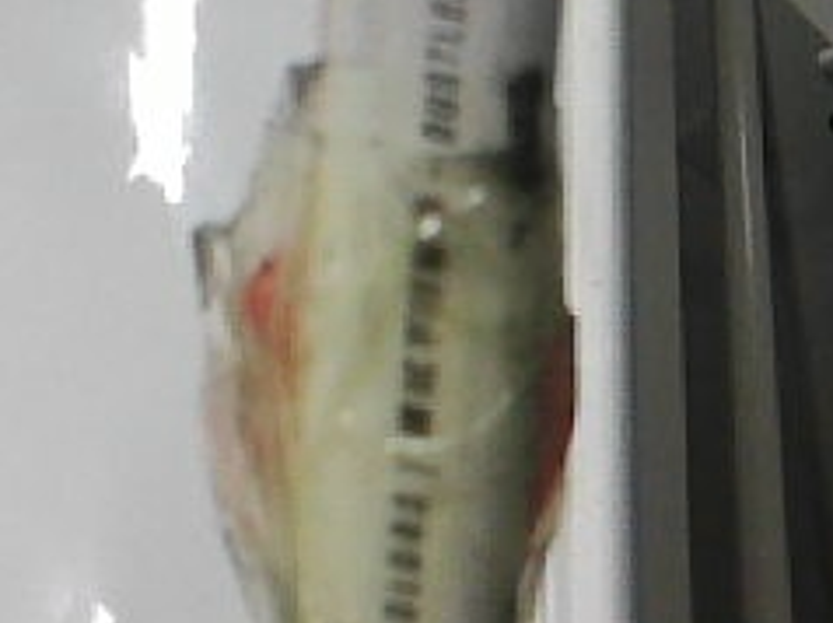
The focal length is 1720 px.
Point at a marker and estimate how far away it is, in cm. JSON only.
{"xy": [425, 383], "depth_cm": 10.1}
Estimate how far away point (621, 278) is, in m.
0.241
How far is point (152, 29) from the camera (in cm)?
25.1
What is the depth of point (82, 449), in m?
0.219
